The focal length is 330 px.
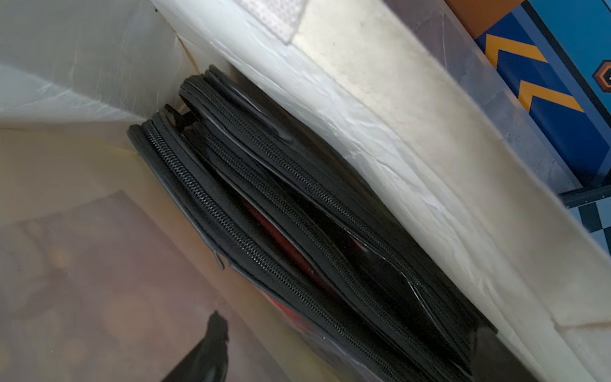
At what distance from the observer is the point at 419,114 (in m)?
0.080

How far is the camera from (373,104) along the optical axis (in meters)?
0.087

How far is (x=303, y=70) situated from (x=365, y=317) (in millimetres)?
167

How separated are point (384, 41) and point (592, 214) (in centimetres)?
55.2

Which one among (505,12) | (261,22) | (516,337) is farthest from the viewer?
(505,12)

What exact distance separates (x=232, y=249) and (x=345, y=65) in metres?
0.144

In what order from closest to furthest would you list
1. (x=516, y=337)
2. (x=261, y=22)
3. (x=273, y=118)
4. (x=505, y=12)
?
(x=261, y=22), (x=516, y=337), (x=273, y=118), (x=505, y=12)

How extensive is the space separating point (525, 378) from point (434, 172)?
5.1 cm

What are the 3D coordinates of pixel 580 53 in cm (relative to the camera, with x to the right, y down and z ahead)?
(34.5, -16.1, 35.2)

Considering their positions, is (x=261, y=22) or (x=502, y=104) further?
(x=502, y=104)

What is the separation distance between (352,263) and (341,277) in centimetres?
1.4

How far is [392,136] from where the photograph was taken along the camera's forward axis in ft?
0.313

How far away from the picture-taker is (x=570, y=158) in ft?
1.493

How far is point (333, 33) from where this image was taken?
0.254 feet

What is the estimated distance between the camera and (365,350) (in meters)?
0.219

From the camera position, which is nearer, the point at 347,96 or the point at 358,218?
the point at 347,96

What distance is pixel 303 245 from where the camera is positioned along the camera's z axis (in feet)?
0.673

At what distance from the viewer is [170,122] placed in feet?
0.683

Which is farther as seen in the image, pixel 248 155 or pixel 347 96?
pixel 248 155

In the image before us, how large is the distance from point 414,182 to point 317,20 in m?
0.060

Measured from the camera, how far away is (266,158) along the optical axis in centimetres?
20.3

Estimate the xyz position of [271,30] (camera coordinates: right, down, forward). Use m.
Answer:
(-0.009, -0.041, 0.088)

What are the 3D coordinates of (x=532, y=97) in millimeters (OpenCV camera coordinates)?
(343, -130, 437)
